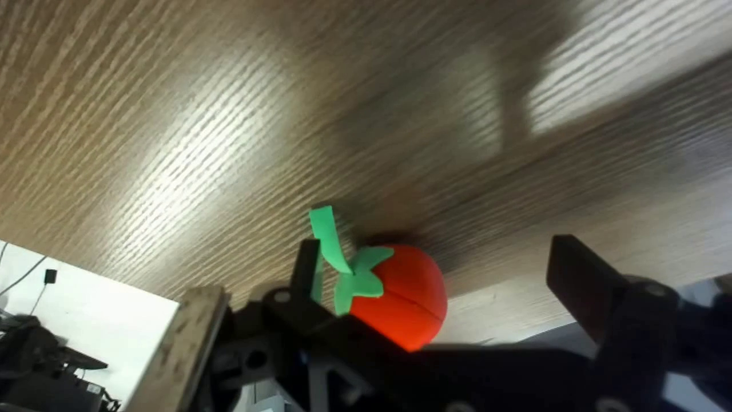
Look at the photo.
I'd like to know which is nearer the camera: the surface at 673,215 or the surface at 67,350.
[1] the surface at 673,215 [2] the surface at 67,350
1
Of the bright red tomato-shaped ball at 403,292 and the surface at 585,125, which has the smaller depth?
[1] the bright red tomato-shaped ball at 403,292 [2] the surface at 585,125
2
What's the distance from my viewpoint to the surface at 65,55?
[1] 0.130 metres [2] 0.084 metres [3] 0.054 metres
1
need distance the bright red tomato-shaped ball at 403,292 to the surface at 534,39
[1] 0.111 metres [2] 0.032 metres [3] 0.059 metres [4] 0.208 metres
1
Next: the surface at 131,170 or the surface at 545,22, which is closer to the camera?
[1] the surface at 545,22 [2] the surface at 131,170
1
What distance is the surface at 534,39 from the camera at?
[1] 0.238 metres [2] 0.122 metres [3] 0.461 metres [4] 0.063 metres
2
